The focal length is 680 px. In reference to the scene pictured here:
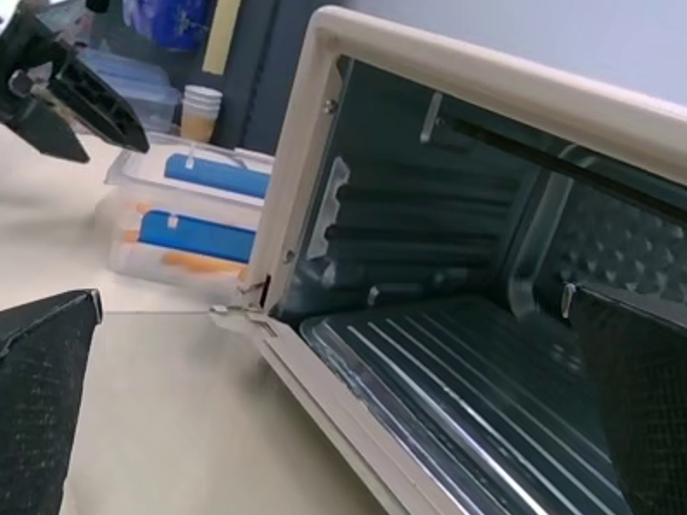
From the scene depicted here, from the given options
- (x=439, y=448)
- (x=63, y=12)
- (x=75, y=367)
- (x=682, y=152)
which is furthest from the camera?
(x=63, y=12)

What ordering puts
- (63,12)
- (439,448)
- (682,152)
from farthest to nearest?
(63,12)
(439,448)
(682,152)

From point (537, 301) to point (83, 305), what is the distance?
1.415 feet

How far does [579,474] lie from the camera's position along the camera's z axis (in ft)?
0.978

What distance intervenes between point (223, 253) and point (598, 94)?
26.3cm

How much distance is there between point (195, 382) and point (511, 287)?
0.236 meters

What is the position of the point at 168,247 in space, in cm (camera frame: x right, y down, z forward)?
(-10.8, -0.6, 41.5)

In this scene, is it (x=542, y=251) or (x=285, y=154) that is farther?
(x=542, y=251)

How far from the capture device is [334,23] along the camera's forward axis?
30.2 cm

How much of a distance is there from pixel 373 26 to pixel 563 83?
94 mm

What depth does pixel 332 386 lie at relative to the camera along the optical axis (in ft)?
1.028

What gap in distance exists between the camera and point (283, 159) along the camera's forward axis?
0.340 m

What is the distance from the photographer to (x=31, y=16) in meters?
0.382

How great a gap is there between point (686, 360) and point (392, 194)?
0.302m

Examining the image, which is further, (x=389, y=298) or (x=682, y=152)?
(x=389, y=298)

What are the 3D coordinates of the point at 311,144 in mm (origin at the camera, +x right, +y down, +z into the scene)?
(-16, -55, 333)

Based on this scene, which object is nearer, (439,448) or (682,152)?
(682,152)

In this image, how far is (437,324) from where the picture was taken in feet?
1.307

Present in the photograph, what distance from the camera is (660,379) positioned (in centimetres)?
7.9

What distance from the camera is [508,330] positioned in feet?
1.394

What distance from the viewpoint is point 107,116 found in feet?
1.366

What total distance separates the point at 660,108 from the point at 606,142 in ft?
0.074

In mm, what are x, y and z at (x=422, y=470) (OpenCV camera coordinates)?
(31, 84, 270)
